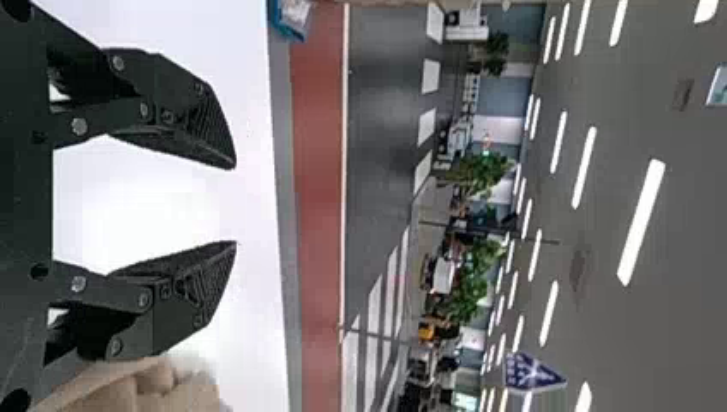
depth from camera for the surface at [369, 253]
Use m. Round it.
4.5 m
Please compute the straight-line distance between the surface at [458, 33] and the surface at [369, 253]. Use m. Round it.
6.1 m
Compare the depth of the surface at [484, 249] and the surface at [312, 129]. Which is farther?
The surface at [484, 249]
Looking at this photo, is the surface at [362, 62] or the surface at [458, 33] farther from where the picture was taken?
The surface at [458, 33]
How much is the distance from the surface at [707, 333] to the surface at [671, 232], in m? Round it.
0.9 m
